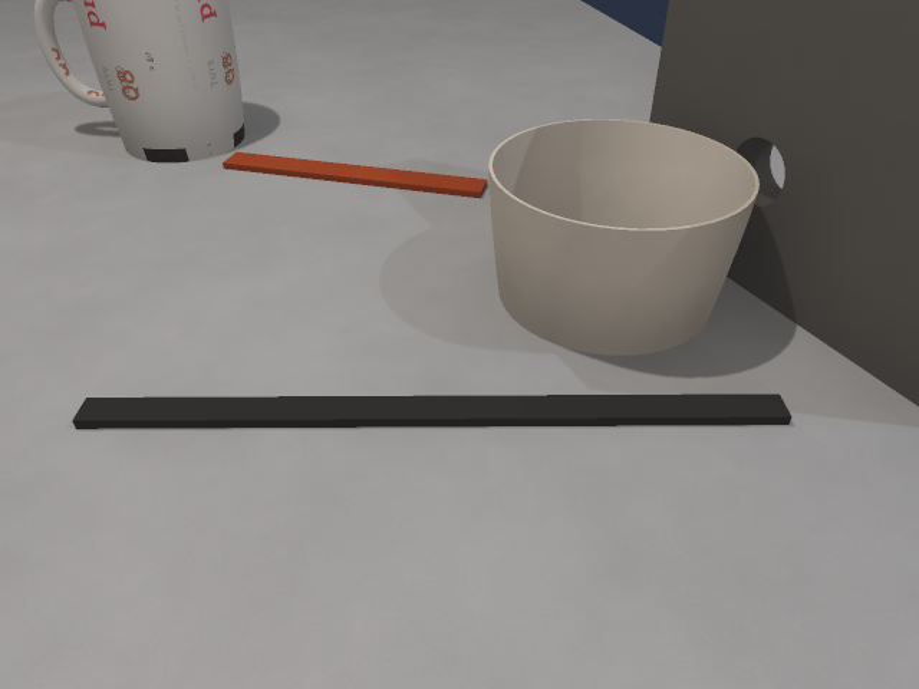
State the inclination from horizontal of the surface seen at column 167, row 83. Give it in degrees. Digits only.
88
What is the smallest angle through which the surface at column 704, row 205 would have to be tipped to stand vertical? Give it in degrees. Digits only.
6
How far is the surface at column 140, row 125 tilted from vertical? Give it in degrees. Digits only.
5
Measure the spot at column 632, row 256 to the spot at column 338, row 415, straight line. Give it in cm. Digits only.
11.7
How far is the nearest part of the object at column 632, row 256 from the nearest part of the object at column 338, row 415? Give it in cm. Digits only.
2.7
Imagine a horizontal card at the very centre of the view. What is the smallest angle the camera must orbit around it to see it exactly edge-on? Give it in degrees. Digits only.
38
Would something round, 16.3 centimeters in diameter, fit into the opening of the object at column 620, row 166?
no
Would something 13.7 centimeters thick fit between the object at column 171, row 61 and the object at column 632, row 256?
yes
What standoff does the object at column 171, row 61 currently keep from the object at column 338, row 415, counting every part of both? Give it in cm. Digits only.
21.6
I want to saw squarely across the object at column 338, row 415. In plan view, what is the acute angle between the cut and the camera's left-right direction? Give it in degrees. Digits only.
90
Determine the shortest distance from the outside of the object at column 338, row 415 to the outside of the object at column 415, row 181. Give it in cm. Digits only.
16.5
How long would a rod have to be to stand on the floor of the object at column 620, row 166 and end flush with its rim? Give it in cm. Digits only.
5.6
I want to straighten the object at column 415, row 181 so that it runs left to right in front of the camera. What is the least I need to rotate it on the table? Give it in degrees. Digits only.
15
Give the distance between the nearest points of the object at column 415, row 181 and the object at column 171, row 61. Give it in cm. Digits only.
1.2
